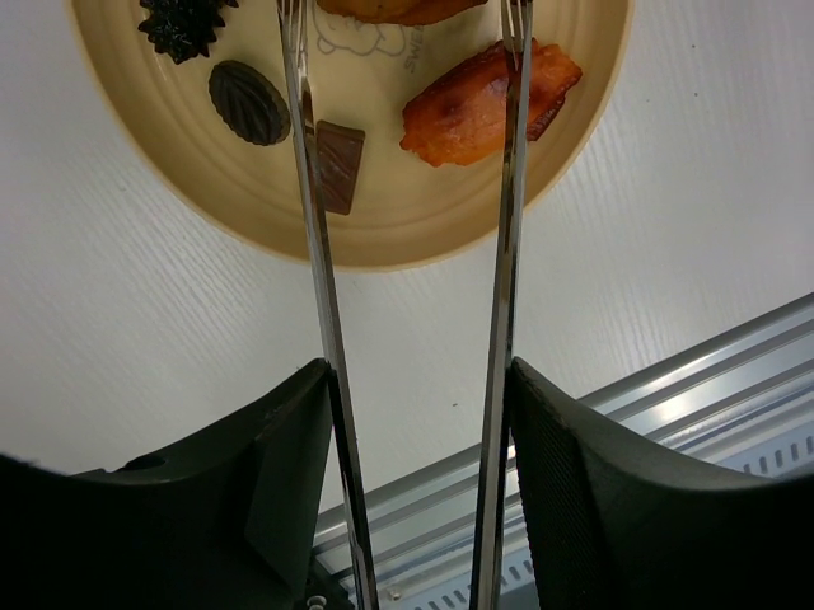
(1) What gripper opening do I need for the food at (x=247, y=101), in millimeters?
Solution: Around 24 mm, I'd say.
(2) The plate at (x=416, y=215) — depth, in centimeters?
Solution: Roughly 22.9 cm.
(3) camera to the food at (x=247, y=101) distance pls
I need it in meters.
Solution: It's 0.195 m away.
